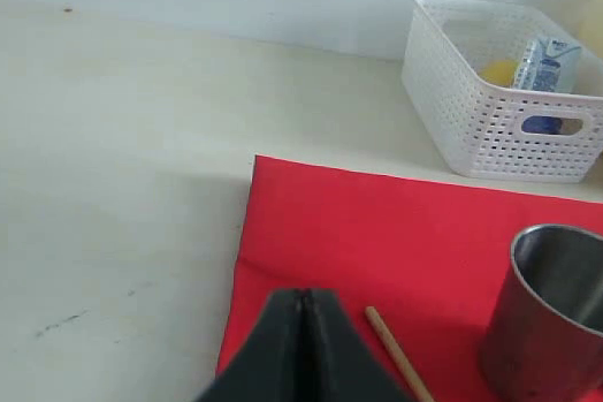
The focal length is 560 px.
To get the tool pointing straight at the chopstick seen at column 388, row 340, which way do I go and by how much? No need to be exact. Reply in plain English. Answer: Slide 2 inches right and 5 inches down.
Say whether the white basket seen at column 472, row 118 is less than 30 inches from the pincer tips. Write 1 for yes and 0 for no. Answer: 1
left/right distance from the fingertips to the cup
No need to be exact. Reply in plain English. Answer: From here, 6 inches right.
Would you say the cloth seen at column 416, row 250 is less than 6.1 inches from the gripper's fingertips? Write 1 for yes and 0 for no. Answer: 0
